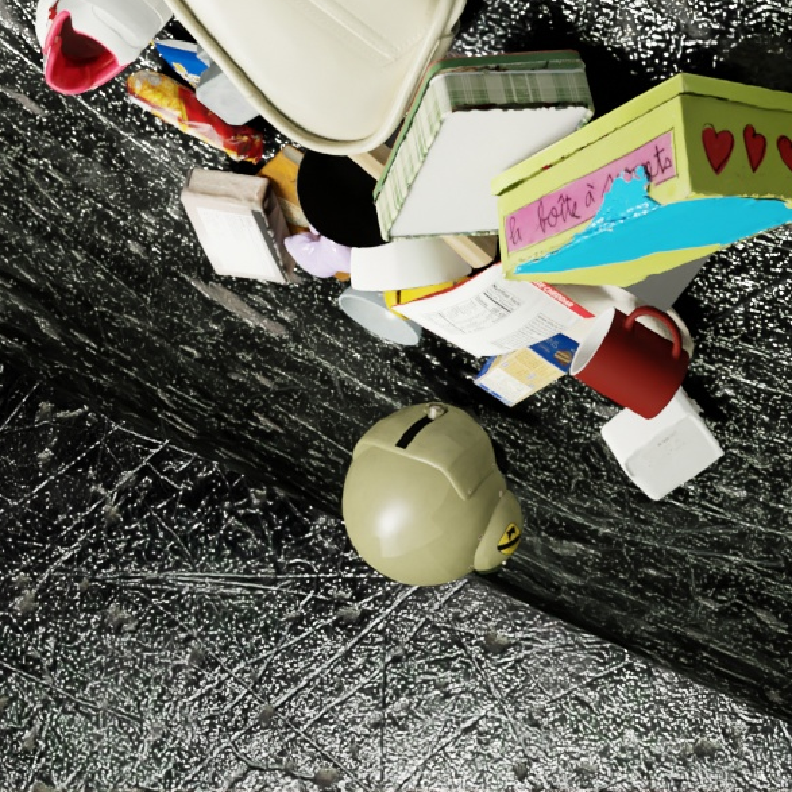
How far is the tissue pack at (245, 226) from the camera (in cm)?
136.3
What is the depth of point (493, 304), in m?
1.14
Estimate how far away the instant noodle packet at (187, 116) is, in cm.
119.2
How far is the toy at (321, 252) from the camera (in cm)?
134.1
